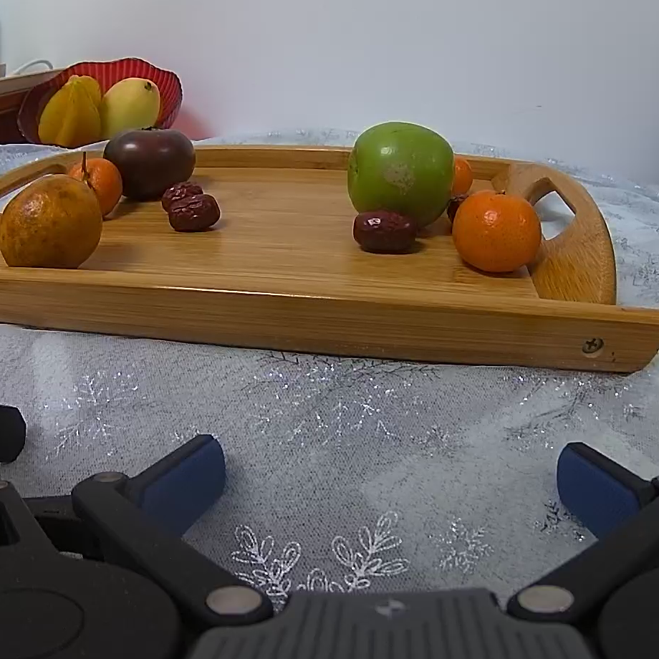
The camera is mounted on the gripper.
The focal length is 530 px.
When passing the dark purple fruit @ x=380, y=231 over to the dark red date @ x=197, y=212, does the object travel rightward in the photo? no
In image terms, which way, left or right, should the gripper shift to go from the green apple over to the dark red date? left
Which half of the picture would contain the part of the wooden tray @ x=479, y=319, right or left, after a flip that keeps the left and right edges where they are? right
